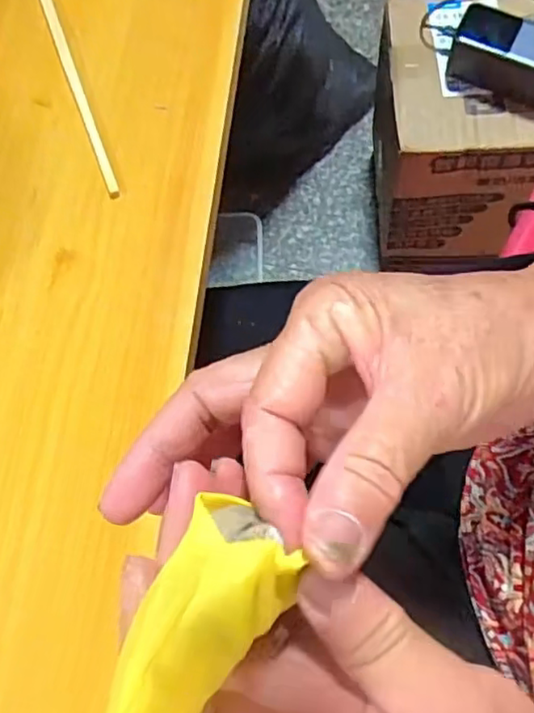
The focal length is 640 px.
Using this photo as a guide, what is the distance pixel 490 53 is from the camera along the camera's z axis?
0.613 meters

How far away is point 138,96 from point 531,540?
323 millimetres

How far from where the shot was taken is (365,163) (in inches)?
37.59

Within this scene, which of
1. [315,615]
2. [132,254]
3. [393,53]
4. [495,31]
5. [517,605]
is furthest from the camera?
[393,53]

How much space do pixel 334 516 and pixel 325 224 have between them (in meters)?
0.800

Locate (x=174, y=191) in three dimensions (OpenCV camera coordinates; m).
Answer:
(-0.051, -0.091, 0.357)

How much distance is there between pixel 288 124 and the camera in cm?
89.1

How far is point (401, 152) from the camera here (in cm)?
64.9

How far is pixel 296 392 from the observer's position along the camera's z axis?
0.186 metres

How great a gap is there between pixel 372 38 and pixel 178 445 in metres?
1.045

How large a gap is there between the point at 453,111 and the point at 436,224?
0.153m

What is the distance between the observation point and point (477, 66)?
2.064 feet

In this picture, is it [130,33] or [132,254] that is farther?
[130,33]

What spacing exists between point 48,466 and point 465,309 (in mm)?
216

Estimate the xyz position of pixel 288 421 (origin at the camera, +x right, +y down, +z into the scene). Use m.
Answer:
(0.006, 0.019, 0.184)

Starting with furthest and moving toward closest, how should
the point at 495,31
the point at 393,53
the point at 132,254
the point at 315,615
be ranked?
the point at 393,53 > the point at 495,31 > the point at 132,254 > the point at 315,615

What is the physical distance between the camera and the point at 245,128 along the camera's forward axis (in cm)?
85.9

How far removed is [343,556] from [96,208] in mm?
260

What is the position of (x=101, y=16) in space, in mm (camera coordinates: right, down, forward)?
(-101, -209, 402)

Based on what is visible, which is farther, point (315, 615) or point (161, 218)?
point (161, 218)

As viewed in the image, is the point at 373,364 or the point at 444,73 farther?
the point at 444,73

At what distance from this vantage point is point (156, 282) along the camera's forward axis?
1.130 feet

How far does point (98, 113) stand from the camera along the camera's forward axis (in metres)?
0.377
